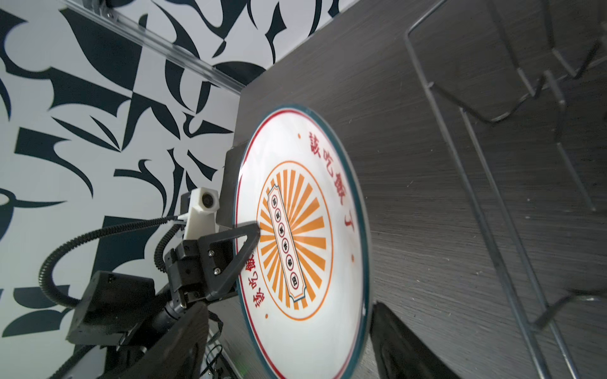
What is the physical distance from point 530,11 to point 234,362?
696 millimetres

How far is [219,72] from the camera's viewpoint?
718mm

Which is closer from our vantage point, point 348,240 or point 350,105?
point 348,240

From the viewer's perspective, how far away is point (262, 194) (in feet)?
0.753

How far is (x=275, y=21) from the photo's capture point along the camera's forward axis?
49.6 cm

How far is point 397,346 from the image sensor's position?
0.071 m

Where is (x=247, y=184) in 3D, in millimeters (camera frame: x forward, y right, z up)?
(243, -49, 7)

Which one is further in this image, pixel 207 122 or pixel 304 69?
pixel 207 122

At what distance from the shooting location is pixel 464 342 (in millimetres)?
198

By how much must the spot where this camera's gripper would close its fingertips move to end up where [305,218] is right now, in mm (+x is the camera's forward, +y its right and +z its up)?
(70, 13, 31)

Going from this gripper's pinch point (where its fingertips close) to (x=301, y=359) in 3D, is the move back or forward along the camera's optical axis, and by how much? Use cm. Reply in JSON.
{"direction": "forward", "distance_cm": 5.6}

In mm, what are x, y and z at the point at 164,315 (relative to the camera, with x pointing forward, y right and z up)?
(264, -155, -144)

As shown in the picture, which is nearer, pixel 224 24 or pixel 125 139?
pixel 224 24

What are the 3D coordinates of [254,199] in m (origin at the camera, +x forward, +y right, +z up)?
(0.240, -0.041, -0.008)

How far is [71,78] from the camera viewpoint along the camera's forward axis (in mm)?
519

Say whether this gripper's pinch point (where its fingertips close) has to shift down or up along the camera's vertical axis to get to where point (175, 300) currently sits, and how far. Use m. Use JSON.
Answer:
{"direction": "down", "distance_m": 0.054}

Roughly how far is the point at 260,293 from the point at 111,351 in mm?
218

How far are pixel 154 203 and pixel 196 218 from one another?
17.52 inches

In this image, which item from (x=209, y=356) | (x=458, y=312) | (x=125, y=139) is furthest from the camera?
(x=125, y=139)

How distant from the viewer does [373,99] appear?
321mm

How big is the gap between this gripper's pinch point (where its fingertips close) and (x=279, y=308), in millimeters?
110

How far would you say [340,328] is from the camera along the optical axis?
4.63 inches

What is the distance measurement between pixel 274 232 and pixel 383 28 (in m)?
0.339

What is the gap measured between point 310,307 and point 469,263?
0.547ft

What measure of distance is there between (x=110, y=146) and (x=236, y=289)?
22.26 inches

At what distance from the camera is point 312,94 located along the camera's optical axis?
433mm

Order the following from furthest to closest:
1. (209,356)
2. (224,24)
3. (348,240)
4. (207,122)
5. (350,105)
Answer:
(207,122) > (224,24) > (350,105) > (348,240) > (209,356)
